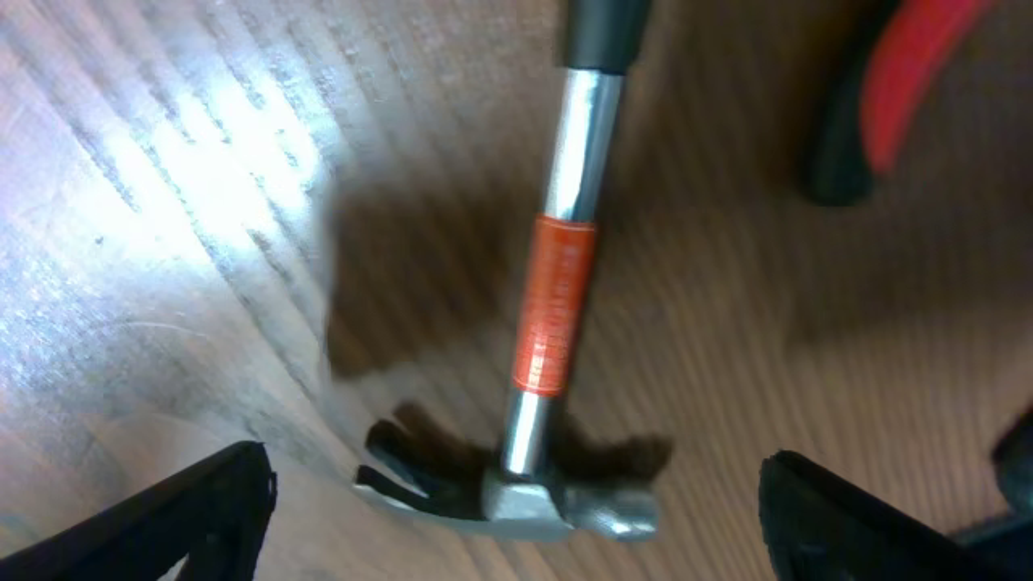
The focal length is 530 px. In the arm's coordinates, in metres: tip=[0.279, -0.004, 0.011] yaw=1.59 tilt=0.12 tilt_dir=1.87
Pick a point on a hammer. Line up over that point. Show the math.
Hammer: at (514, 501)
Going straight down, the gripper lands at: (507, 422)
Error right in the picture ~ 0.001 m
Error up in the picture ~ -0.017 m
Picture right, in the arm's axes = (cos(yaw), sin(yaw)) = (cos(1.59), sin(1.59)) = (-0.019, 1.000)
Picture up, in the arm's axes = (-sin(yaw), cos(yaw)) = (-1.000, -0.019)
Move = error right * picture right + error up * picture up = 0.001 * (-0.019, 1.000) + (-0.017) * (-1.000, -0.019) = (0.017, 0.001) m
Target = tip + move = (0.279, -0.004) + (0.017, 0.001) = (0.296, -0.003) m
Distance to move = sqrt(0.017**2 + 0.001**2) = 0.017 m
Already lined up (within 0.02 m)? 0.017 < 0.02, so yes
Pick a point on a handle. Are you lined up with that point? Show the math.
Handle: at (601, 31)
Going straight down, the gripper lands at: (507, 422)
Error right in the picture ~ 0.014 m
Error up in the picture ~ 0.074 m
Picture right, in the arm's axes = (cos(yaw), sin(yaw)) = (cos(1.59), sin(1.59)) = (-0.019, 1.000)
Picture up, in the arm's axes = (-sin(yaw), cos(yaw)) = (-1.000, -0.019)
Move = error right * picture right + error up * picture up = 0.014 * (-0.019, 1.000) + 0.074 * (-1.000, -0.019) = (-0.074, 0.013) m
Target = tip + move = (0.279, -0.004) + (-0.074, 0.013) = (0.205, 0.009) m
Distance to move = sqrt((-0.074)**2 + 0.013**2) = 0.075 m
Lined up (within 0.02 m)? 0.075 >= 0.02, so no
